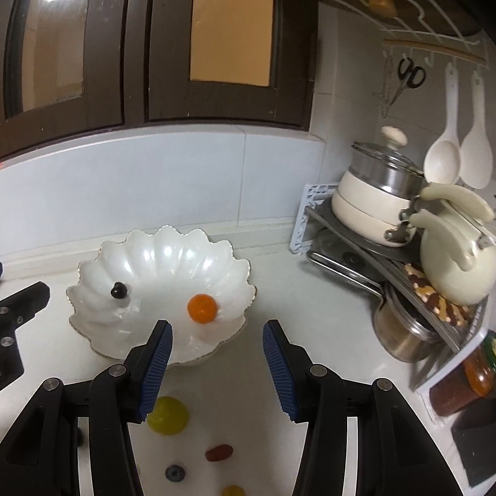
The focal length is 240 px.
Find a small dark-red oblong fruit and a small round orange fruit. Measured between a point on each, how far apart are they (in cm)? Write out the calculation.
Small dark-red oblong fruit: at (219, 452), depth: about 20.0 cm
Small round orange fruit: at (202, 308), depth: about 33.8 cm
Difference in the image plane: about 14.7 cm
Depth difference = 33.8 - 20.0 = 13.8 cm
Total distance = sqrt(difference in the image plane^2 + depth difference^2) = sqrt(14.7^2 + 13.8^2) = 20.2 cm
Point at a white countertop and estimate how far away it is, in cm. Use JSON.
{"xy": [290, 290], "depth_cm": 42.7}
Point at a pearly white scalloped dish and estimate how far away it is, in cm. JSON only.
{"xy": [123, 248], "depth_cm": 41.3}
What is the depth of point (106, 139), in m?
0.329
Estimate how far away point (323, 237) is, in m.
0.485
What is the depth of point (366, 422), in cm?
5.3
